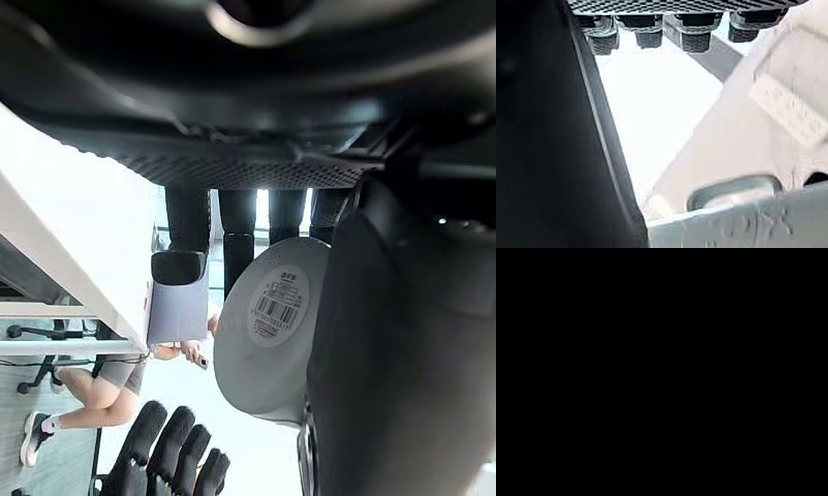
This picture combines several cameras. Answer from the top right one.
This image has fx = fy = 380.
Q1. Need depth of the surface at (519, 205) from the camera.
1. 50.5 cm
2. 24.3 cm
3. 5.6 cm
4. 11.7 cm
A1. 3

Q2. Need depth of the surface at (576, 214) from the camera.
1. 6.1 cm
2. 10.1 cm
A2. 1

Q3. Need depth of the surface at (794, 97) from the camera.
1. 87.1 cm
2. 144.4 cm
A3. 1

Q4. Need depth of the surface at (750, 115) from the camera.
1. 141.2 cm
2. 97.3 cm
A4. 2

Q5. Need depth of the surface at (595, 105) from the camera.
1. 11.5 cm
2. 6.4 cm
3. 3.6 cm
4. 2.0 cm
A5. 2

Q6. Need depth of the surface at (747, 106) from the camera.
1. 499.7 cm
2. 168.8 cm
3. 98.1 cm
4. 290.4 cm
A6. 3

